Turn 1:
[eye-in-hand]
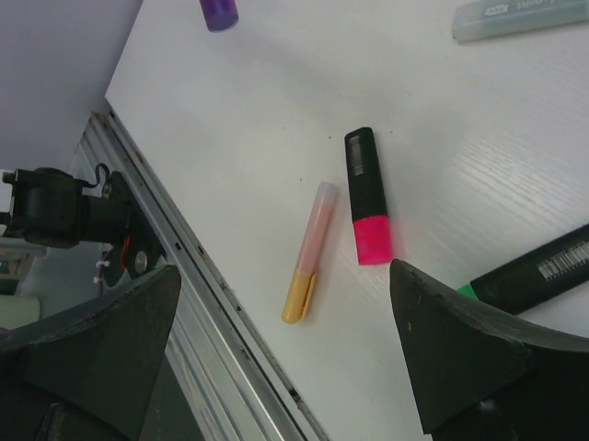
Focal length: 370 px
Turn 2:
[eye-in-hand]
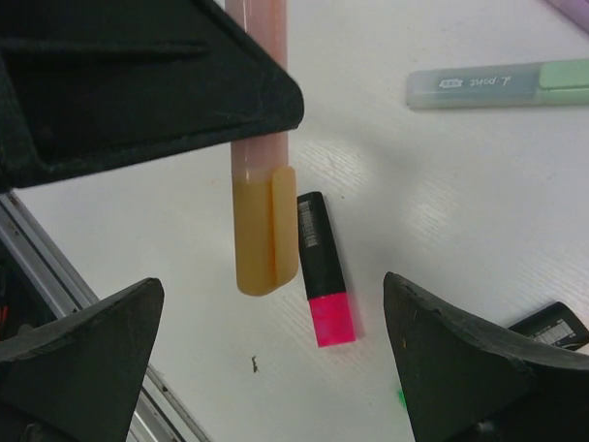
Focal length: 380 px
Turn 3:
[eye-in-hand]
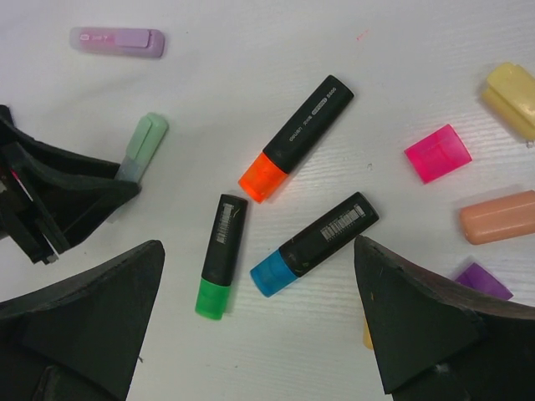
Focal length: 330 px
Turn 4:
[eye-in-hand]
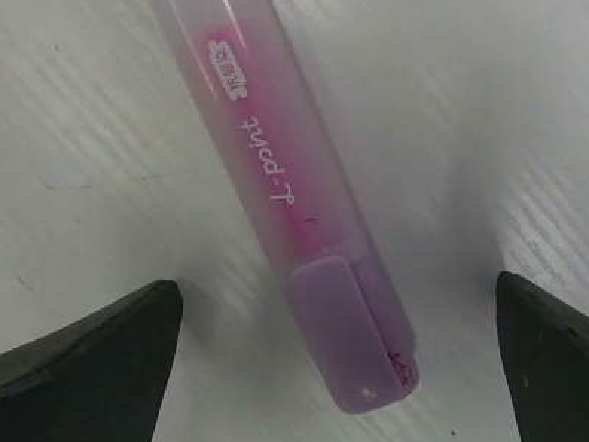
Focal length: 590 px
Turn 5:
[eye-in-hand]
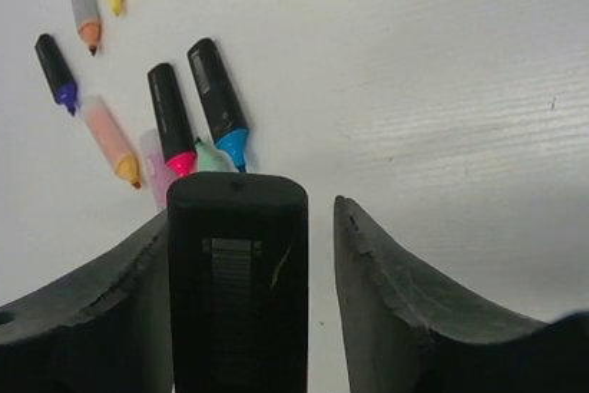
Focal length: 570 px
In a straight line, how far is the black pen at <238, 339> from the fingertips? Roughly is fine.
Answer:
4 cm
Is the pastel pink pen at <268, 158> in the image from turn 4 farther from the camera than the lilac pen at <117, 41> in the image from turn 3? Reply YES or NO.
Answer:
NO
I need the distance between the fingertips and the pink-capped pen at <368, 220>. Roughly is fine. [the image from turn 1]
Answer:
13 cm
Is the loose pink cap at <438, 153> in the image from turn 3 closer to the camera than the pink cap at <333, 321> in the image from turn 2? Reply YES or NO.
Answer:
YES
